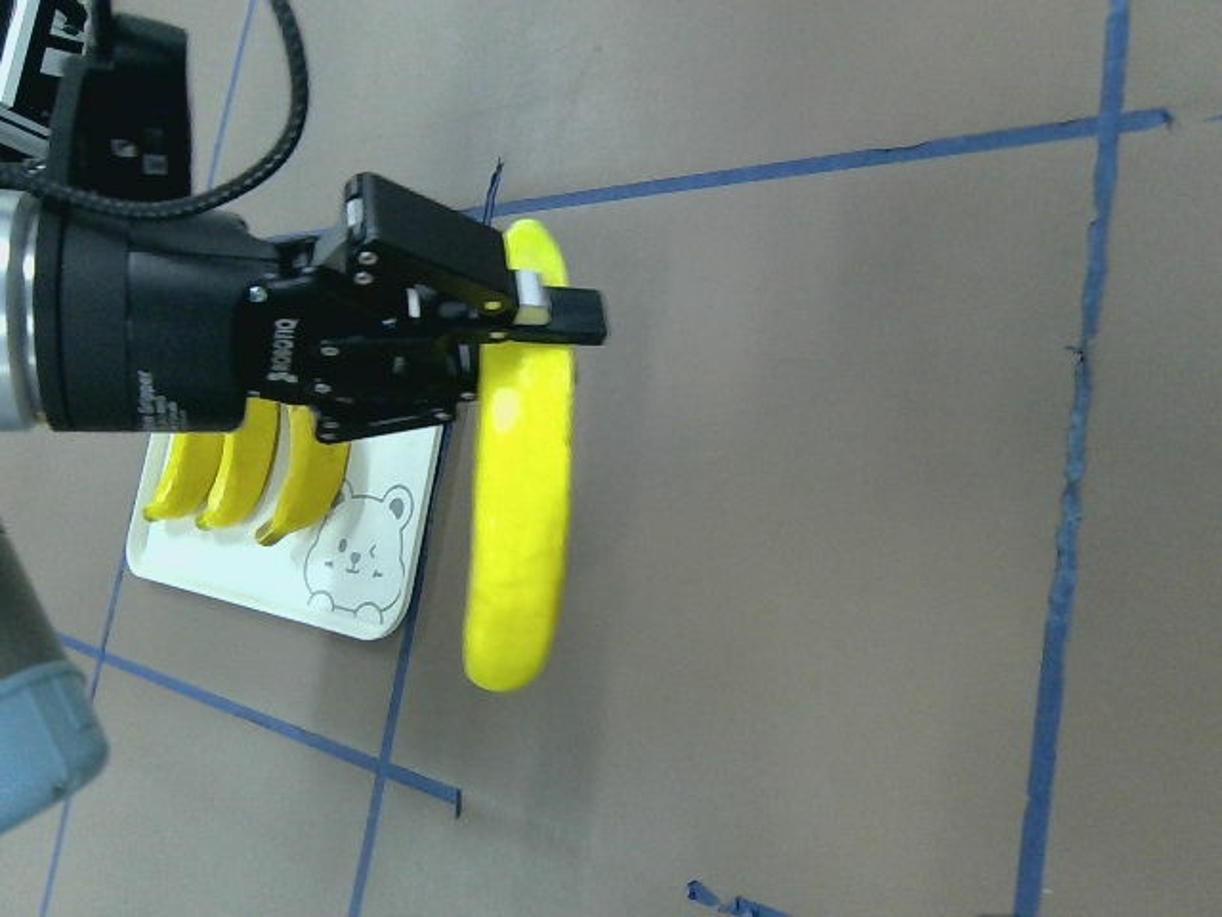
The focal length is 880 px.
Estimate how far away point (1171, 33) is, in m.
0.41
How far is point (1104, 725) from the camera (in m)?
0.37
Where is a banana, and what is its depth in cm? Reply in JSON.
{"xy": [249, 449], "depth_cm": 72.1}
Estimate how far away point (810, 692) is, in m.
0.44
